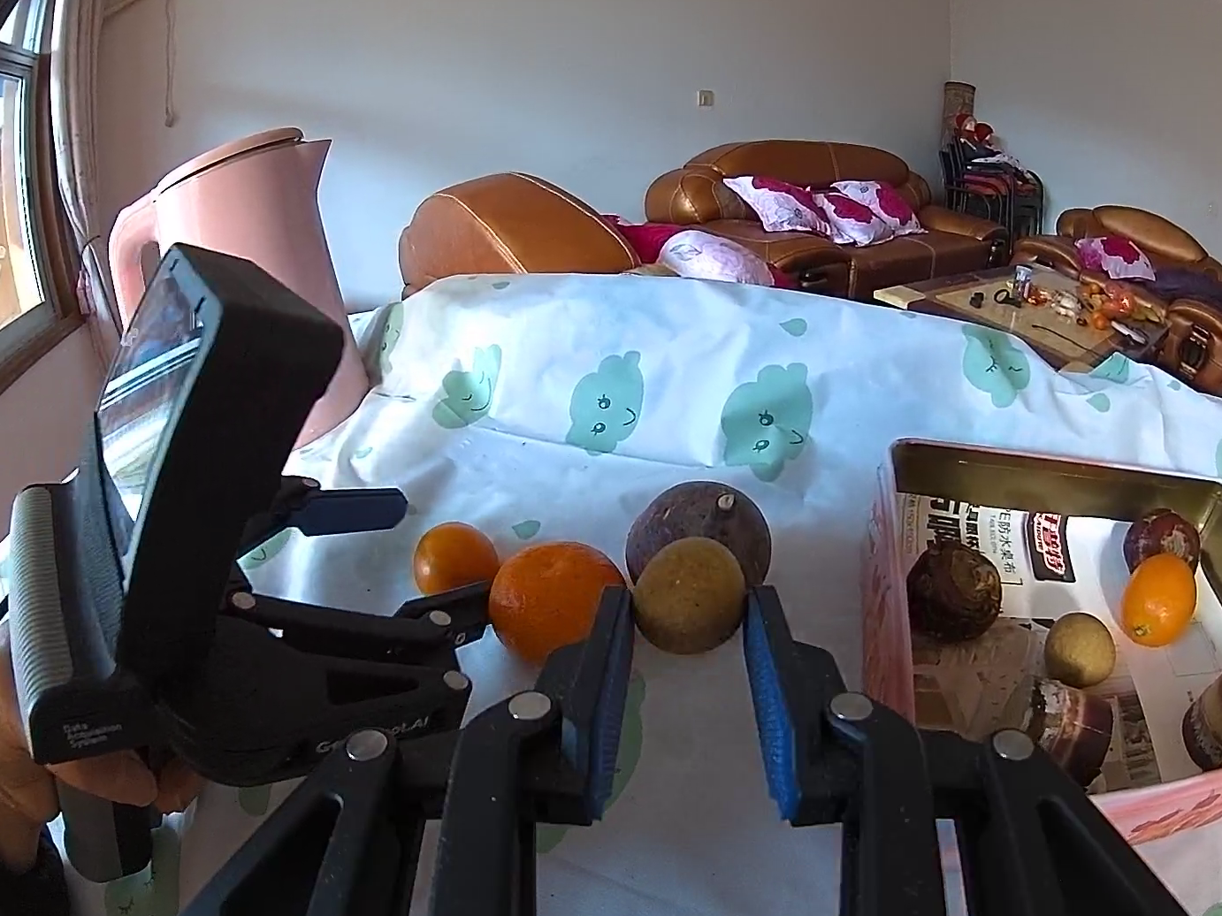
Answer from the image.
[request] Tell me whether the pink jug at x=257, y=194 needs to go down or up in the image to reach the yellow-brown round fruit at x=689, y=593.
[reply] down
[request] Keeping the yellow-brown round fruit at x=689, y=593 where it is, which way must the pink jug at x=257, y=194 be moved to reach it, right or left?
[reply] right
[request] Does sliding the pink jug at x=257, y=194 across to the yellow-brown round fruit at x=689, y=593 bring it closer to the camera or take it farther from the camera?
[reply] closer
